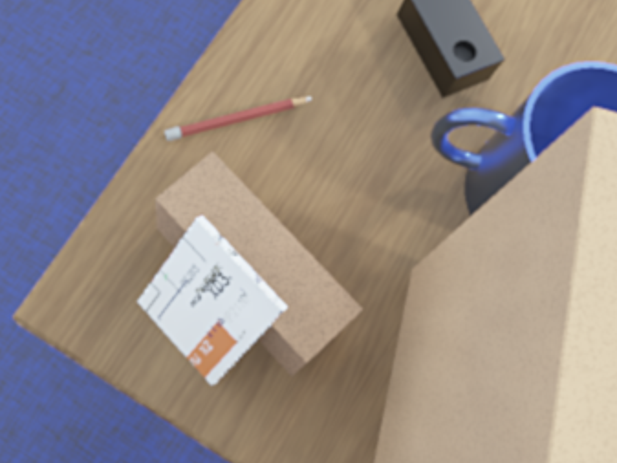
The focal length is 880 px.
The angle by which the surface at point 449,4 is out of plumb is 90°.
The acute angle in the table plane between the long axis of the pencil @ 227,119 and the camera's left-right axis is 19°.
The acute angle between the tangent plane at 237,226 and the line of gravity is 90°.
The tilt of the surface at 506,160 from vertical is 0°.
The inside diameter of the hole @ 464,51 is 15 mm.
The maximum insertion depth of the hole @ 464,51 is 9 mm.
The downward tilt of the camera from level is 72°.
